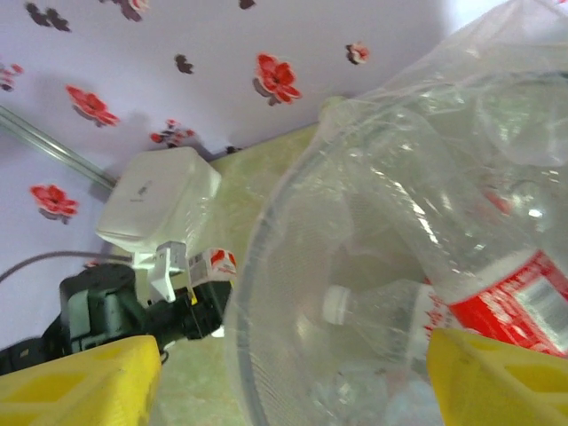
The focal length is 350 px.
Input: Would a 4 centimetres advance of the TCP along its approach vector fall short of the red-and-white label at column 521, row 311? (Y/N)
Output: Y
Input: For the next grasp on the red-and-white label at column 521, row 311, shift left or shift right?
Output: right
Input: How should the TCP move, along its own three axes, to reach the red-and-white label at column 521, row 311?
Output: right: 12.3 centimetres, then down: 5.1 centimetres, then forward: 7.5 centimetres
